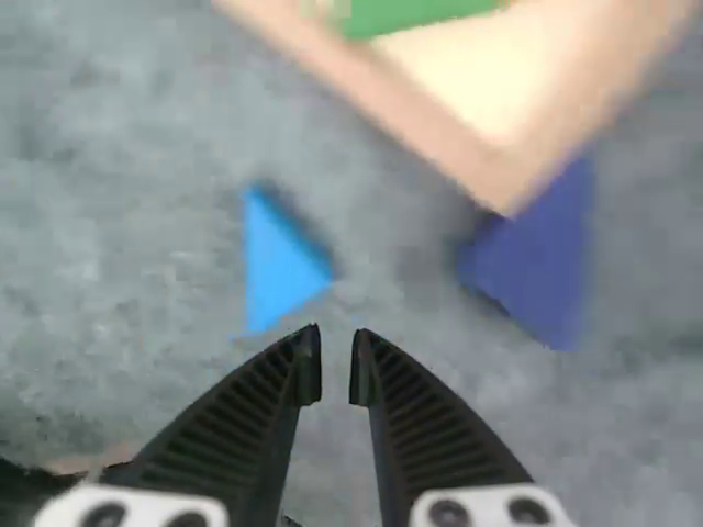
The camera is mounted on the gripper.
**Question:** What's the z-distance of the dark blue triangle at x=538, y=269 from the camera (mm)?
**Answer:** Approximately 143 mm

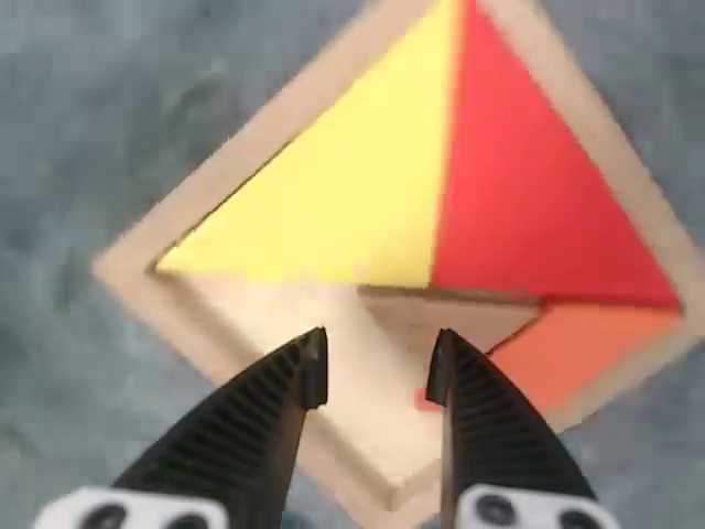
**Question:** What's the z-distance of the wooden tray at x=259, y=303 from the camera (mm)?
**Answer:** Approximately 141 mm

